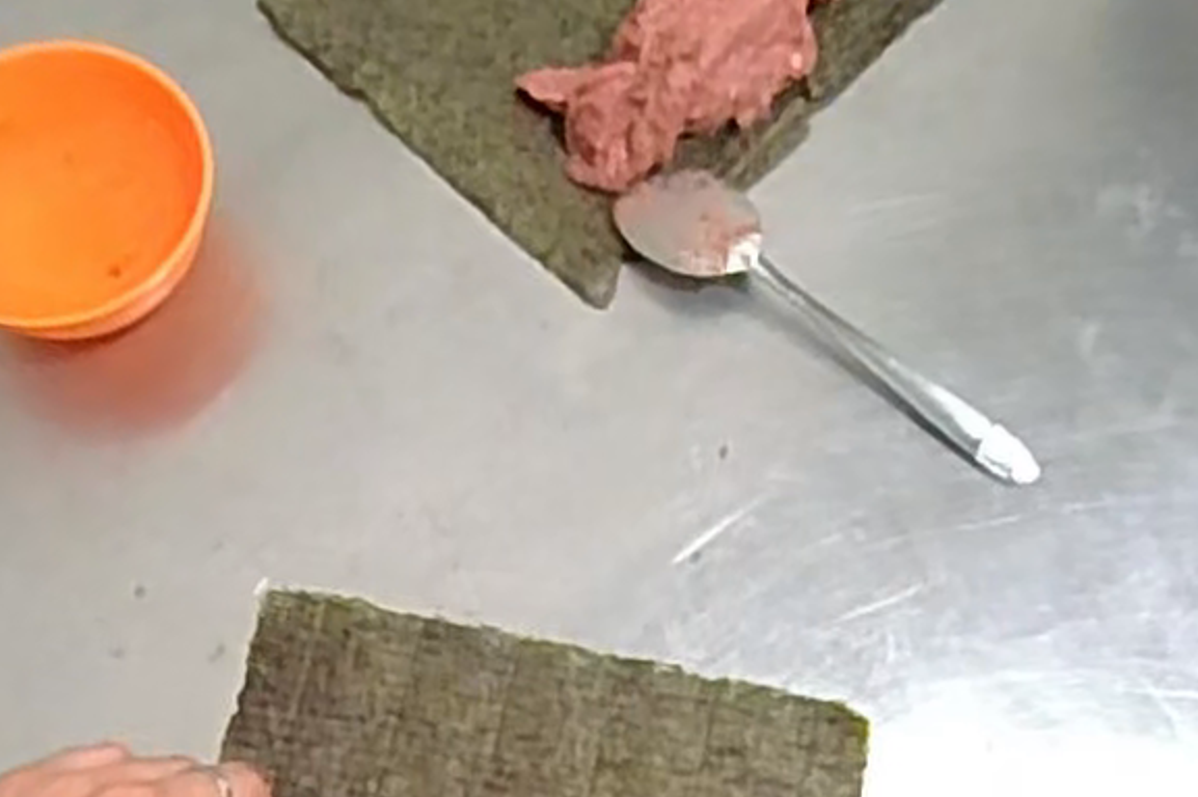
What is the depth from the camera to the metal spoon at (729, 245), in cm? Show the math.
Edge pixels: (615, 200), (1039, 464)
Physical span across the view ≈ 17.4 cm
Span in pixels = sqrt((1039 - 615)^2 + (464 - 200)^2) = 499 px
Focal length ≈ 1500 px
Depth = focal length * physical span / span in pixels = 1500 * 17.4 / 499 = 52.3 cm
